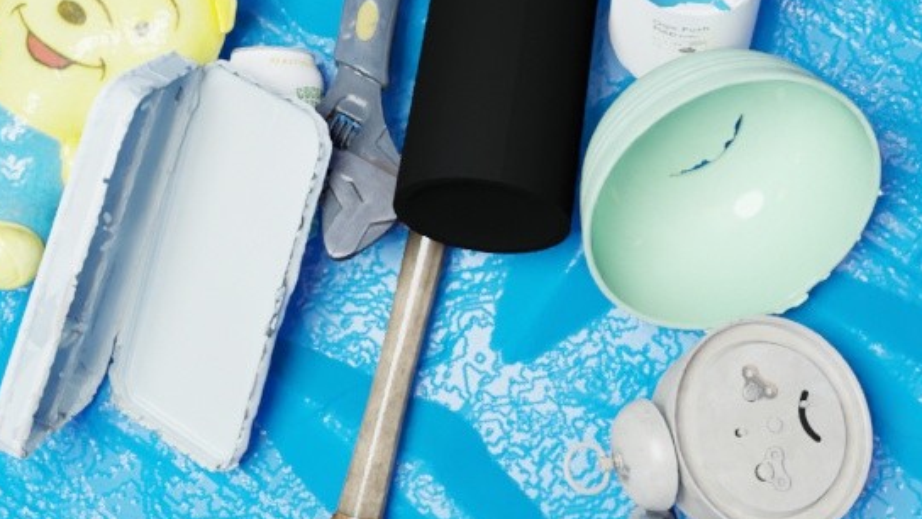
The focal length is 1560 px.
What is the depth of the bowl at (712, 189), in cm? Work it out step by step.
Edge pixels: (579, 189), (880, 189)
Real size ≈ 14.9 cm
Size in the image = 880 - 579 = 301 px
Distance from the camera = focal length × real size / size in the image = 1560 × 14.9 / 301 = 77.2 cm
